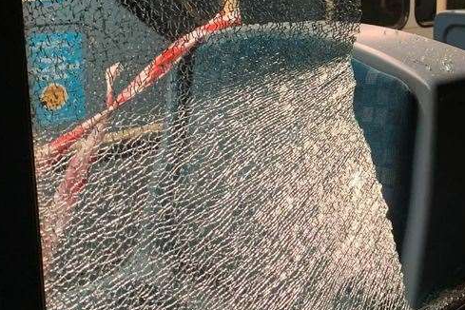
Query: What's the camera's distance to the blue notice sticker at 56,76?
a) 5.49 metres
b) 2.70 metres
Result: b) 2.70 metres
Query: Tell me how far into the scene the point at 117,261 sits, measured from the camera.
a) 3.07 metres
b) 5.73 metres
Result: a) 3.07 metres
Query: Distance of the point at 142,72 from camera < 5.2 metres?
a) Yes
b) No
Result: a) Yes
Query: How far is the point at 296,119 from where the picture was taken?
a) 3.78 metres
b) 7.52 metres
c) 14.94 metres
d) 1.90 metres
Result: a) 3.78 metres
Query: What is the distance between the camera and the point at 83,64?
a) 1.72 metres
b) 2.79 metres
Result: b) 2.79 metres
